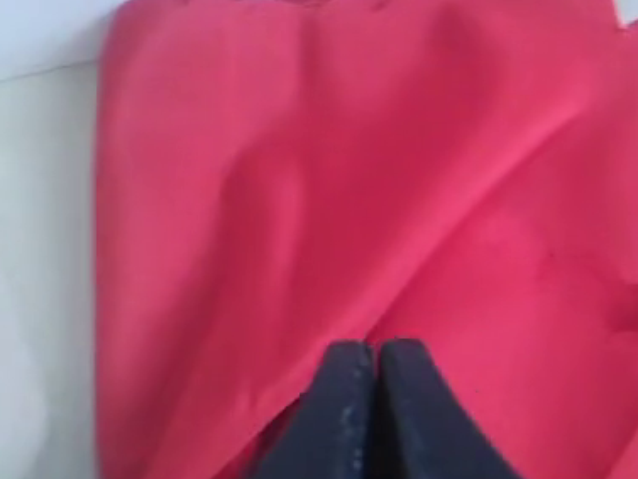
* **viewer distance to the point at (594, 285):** 392 mm
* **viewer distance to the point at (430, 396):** 99 mm
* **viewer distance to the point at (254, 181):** 438 mm
